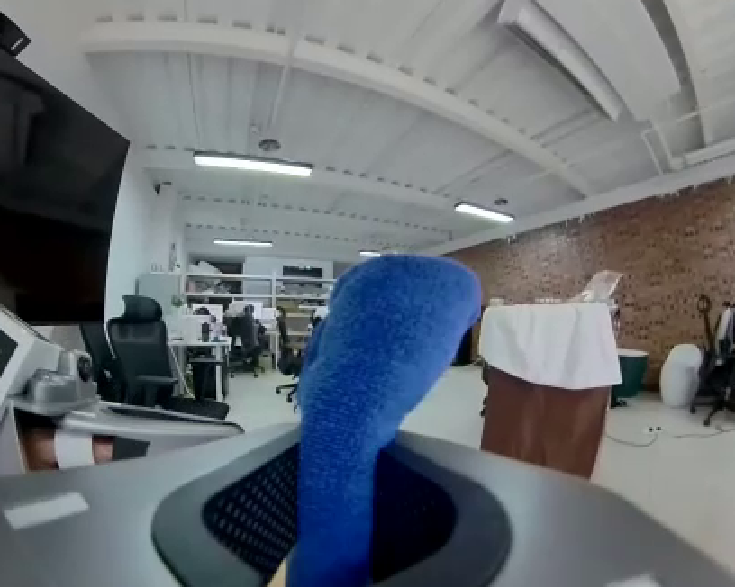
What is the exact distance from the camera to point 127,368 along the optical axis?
1150 mm

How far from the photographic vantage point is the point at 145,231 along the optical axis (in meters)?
2.611

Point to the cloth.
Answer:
(368, 380)

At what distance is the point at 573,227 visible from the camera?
11.297 feet

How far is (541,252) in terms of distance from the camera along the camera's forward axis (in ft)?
12.851

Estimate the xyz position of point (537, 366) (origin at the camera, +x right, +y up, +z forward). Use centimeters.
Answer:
(49.1, -20.7, 71.3)

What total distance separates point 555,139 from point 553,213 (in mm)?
1636

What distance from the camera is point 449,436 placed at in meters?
2.184

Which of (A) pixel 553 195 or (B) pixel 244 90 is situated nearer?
(B) pixel 244 90

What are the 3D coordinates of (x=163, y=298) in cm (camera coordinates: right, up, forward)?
(-215.7, -5.0, 242.1)

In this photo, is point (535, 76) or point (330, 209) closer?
point (535, 76)

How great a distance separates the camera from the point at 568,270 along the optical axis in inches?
138.36

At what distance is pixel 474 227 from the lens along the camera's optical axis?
4970mm

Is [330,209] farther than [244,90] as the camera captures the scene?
Yes

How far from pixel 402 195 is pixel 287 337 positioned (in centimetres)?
241.3

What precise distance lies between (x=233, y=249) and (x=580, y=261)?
17.605 ft

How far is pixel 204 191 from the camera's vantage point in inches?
133.03

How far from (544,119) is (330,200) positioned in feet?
9.567
